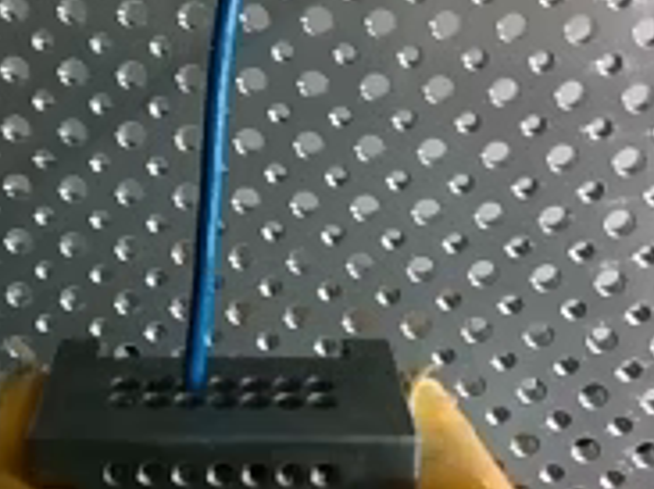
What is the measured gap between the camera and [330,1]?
0.343m

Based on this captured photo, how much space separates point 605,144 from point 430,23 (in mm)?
67

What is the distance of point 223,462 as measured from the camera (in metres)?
0.113

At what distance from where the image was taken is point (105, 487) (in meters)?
0.114

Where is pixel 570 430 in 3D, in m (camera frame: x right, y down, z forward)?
(0.082, 0.064, 0.378)

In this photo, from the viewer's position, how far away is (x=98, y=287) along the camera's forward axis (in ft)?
1.216

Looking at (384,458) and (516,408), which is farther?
(516,408)

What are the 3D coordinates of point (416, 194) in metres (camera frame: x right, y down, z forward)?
(0.029, -0.016, 0.358)

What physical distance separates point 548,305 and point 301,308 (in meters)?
0.082

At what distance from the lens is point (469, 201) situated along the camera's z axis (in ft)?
1.174

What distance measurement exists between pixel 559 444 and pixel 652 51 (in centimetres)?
13.4

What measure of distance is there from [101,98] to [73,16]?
0.028 m

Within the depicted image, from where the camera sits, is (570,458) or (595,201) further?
(570,458)

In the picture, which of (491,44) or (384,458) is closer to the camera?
(384,458)

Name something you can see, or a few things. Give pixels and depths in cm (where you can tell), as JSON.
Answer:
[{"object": "dark perforated connector", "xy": [223, 430], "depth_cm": 11.4}, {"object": "blue cable", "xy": [212, 133]}]

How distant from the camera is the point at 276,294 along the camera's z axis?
1.210ft

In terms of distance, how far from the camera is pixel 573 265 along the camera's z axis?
0.362m

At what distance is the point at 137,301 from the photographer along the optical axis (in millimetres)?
373
